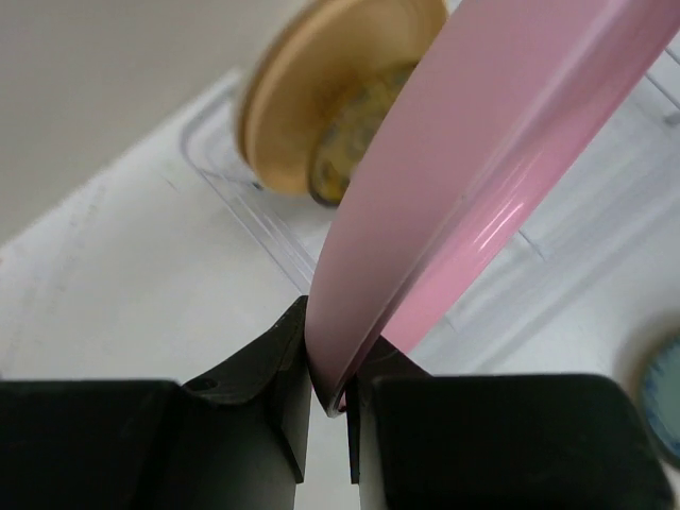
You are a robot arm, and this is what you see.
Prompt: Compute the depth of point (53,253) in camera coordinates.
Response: 0.476 m.

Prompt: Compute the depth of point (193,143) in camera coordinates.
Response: 0.466 m.

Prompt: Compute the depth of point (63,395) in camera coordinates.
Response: 0.033 m.

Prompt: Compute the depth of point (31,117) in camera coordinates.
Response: 0.362 m.

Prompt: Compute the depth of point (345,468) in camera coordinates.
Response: 0.434 m.

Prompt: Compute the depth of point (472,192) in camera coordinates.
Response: 0.067 m.

